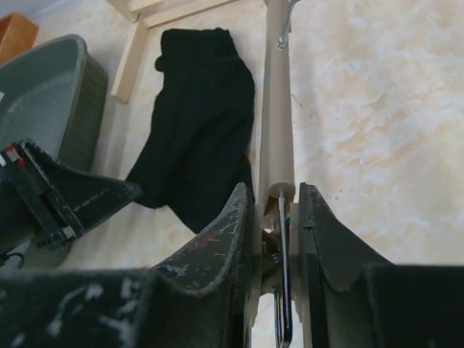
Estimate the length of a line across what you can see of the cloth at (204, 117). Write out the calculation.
Actual size ≈ 22.6 cm
Opposite edges: (180, 218), (226, 30)
Apparent size = √((226 − 180)² + (218 − 30)²) = 194 px
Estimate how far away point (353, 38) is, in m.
0.444
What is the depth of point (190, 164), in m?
0.432
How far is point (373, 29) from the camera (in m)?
0.437
